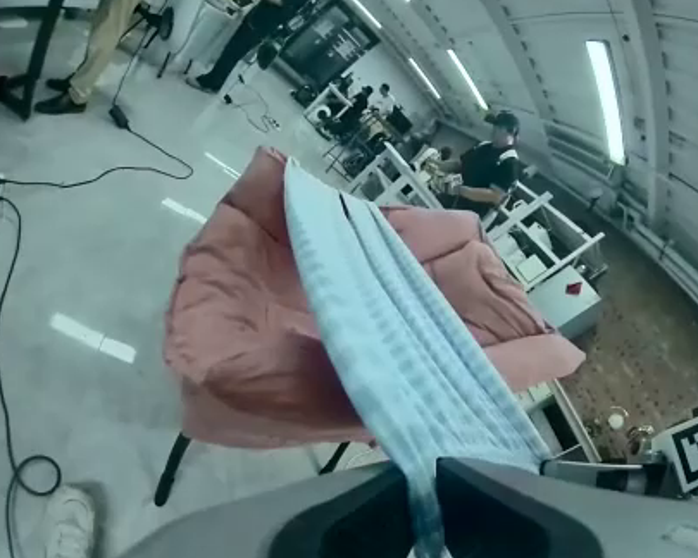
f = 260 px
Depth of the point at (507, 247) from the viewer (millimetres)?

2739

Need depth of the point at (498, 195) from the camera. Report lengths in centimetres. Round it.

176

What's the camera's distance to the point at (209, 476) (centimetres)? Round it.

64

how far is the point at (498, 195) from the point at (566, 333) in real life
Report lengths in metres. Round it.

1.57

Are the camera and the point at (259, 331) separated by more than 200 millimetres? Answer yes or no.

yes

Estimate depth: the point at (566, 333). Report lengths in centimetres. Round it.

196

